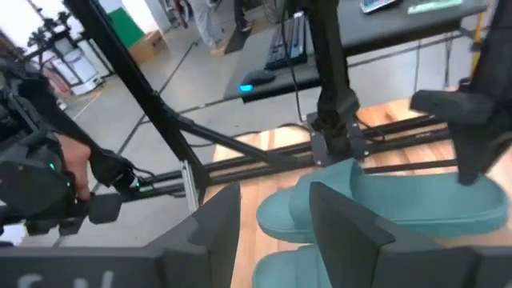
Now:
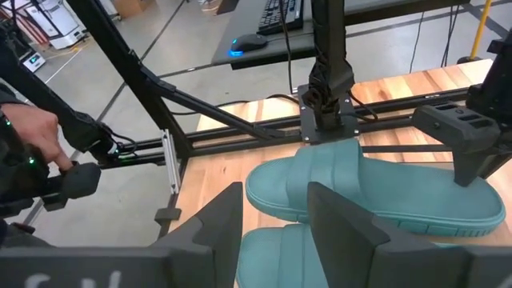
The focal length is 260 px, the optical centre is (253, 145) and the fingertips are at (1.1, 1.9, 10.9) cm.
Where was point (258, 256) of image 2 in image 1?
[274, 279]
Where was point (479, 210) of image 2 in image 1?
[483, 204]
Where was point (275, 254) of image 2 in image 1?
[290, 276]
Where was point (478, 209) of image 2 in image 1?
[482, 203]
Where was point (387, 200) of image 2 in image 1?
[393, 209]
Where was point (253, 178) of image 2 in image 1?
[264, 206]
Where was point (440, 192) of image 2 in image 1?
[445, 195]
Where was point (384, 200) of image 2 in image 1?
[390, 210]
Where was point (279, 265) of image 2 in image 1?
[295, 285]
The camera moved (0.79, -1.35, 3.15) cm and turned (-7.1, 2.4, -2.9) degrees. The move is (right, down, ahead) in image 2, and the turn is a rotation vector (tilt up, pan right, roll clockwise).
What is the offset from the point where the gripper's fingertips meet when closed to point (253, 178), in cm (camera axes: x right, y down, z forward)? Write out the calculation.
In image 1: (264, 206)
Lens distortion: small
Corrected for the turn = (264, 206) rotated by (7.1, -2.4, 2.9) degrees = (251, 173)
Disparity in y = 173 - 178 = -5 px, too small to triangulate
Estimated depth ≈ 33.6 cm
Right of the camera = (x - centre x) · depth / focal length = (253 - 253) · 33.6 / 260 = 0.0 cm
Down from the camera = (y - centre y) · depth / focal length = (178 - 145) · 33.6 / 260 = 4.3 cm
From the fingertips = (right, down, depth) - fingertips = (0.0, 4.3, 33.6) - (1.1, 1.9, 10.9) = (-1.1, 2.4, 22.7) cm
If I closed now, would that point be between the fingertips? no
